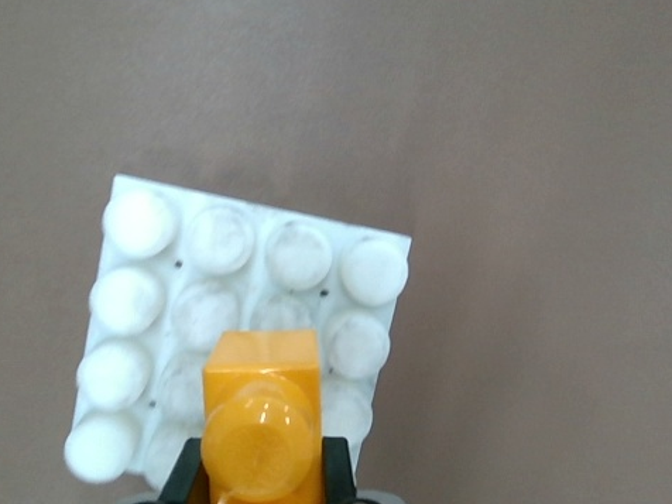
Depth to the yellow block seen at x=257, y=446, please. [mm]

126 mm

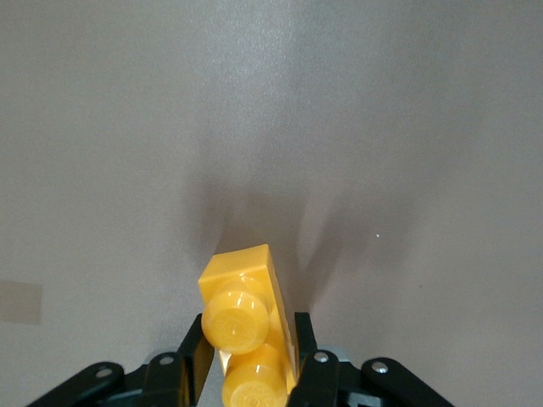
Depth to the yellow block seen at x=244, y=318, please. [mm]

125 mm

